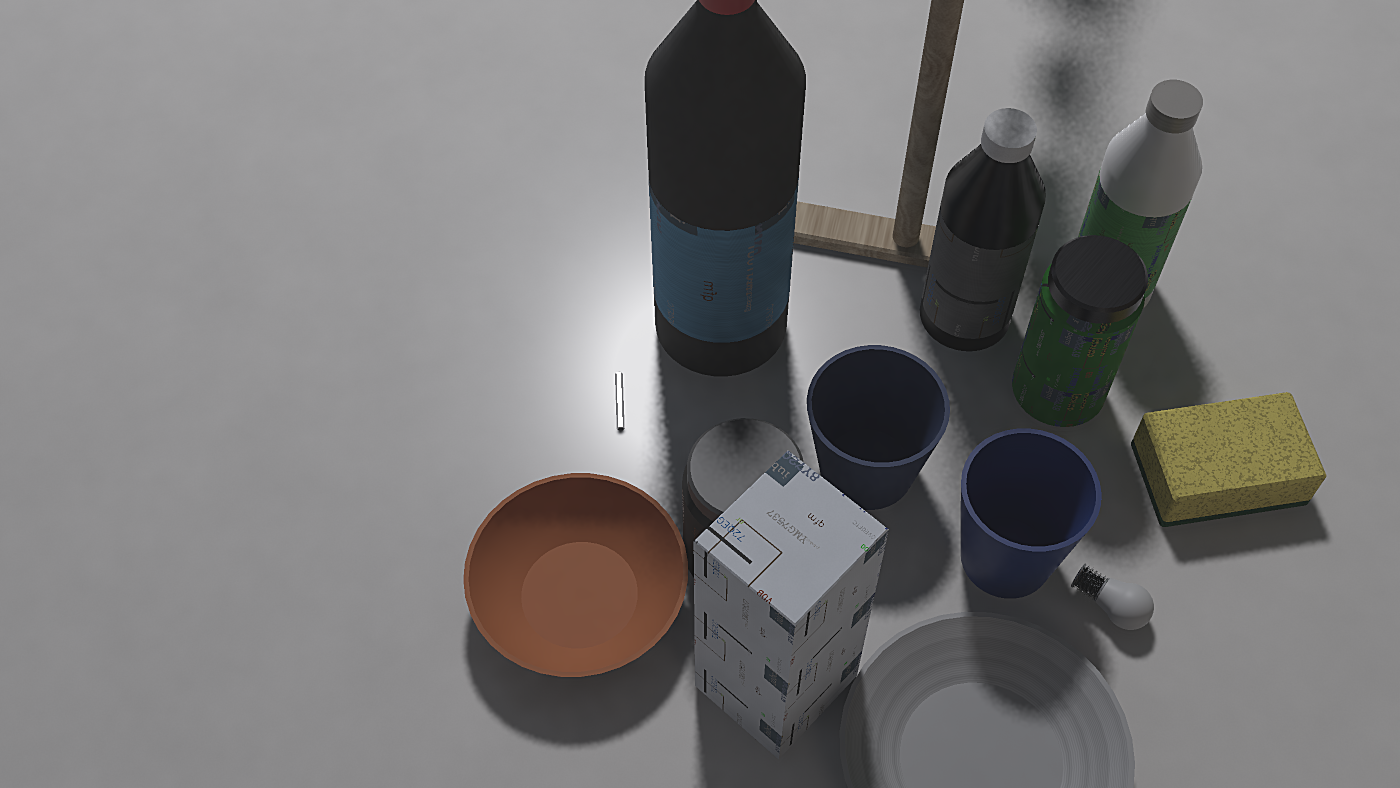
1. What is the depth value of the bowl at 575,574? (Unit: millimeters) Reply in plain English.
I'd estimate 965 millimeters.
2. By how much does the camera's distance to the point at 654,285 exceed its distance to the point at 735,567? (Unit: millimeters) Reply in plain English.
Something like 251 millimeters.
3. Find the distance between the jar at 1079,330 and the camera. (Unit: millimeters) Reply in plain English.
That's 928 millimeters.
4. If you stretched a string from the point at 933,251 straight to the jar at 1079,330, how long would it be? (Unit: millimeters) Reply in plain English.
They're about 120 millimeters apart.
5. What's the range from the camera to the cup at 1023,509? (Unit: millimeters) Reply in plain English.
The cup at 1023,509 sits about 974 millimeters away.
6. The point at 936,687 is how far from the cup at 1023,509? (Unit: millimeters) Reply in plain English.
Roughly 126 millimeters in a straight line.
